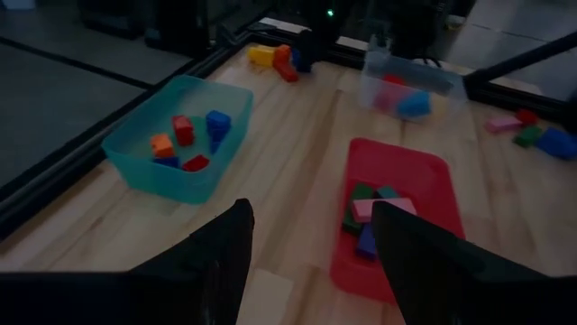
Looking down the gripper's axis, how far ahead of the tips is the orange block at (163, 149)? Answer in centimeters. Digits only.
26.2
lateral offset of the red block at (183, 127) from the gripper fingers? Answer in centimeters. Digits only. Use signs: + is right.
-16.2
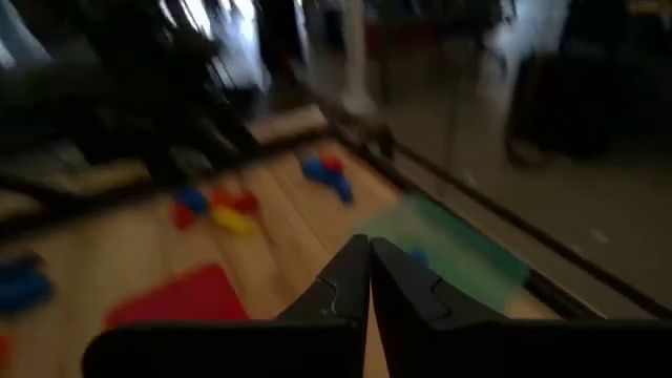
Looking down the gripper's axis, how far ahead of the tips is the red block at (194, 298)? Answer in centimeters. Digits only.
20.3
lateral offset of the red block at (194, 298) from the gripper fingers? Answer in centimeters. Digits only. Use signs: + is right.
-16.6
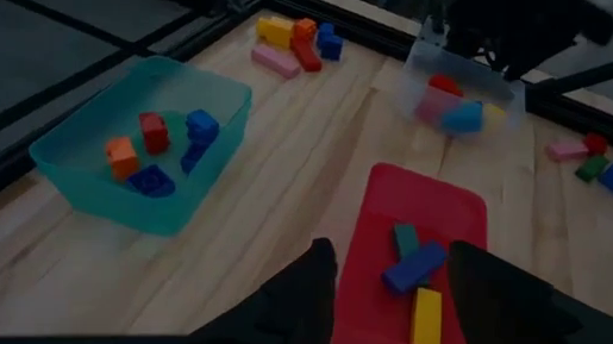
Looking down the gripper's axis, how far ahead of the tips is the blue brick at (412, 270)? Answer in centimeters. Digits only.
22.9
lateral offset of the blue brick at (412, 270) from the gripper fingers? Answer in centimeters. Digits only. Positive means right.
+3.9
